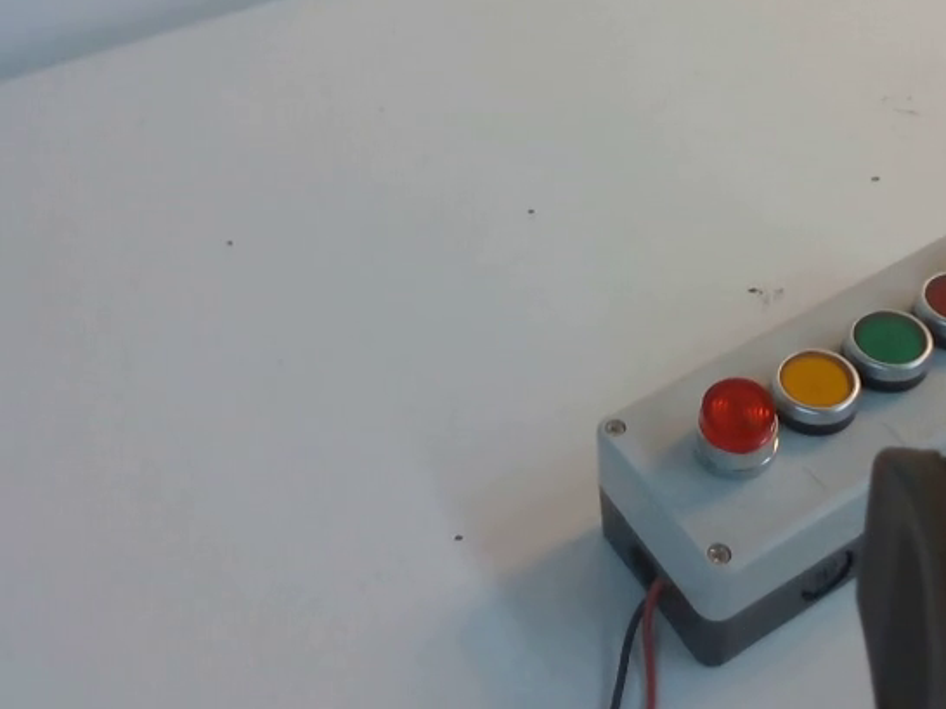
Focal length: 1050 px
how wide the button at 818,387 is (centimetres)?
I'd put it at 2.9 cm.
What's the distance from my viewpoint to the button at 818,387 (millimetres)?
Estimated at 351 mm.
